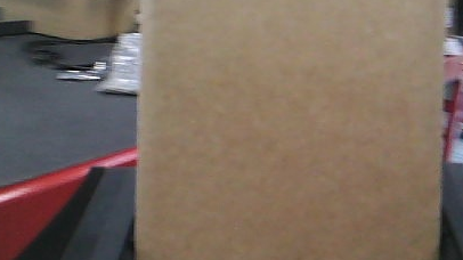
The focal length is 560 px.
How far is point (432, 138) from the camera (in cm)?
9.2
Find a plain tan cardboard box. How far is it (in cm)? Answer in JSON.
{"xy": [297, 66], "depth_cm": 9.0}
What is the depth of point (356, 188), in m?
0.090
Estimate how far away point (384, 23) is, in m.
0.089
